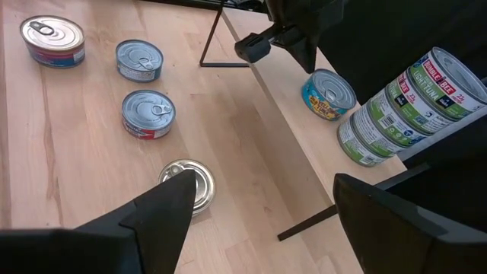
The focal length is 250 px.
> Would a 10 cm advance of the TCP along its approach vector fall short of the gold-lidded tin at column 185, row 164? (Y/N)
Y
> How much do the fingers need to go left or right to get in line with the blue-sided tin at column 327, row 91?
Right: 118 mm
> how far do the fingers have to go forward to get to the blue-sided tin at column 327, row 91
286 mm
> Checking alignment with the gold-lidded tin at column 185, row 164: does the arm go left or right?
Left
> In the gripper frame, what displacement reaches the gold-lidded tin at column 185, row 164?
Left: 101 mm, down: 112 mm, forward: 239 mm
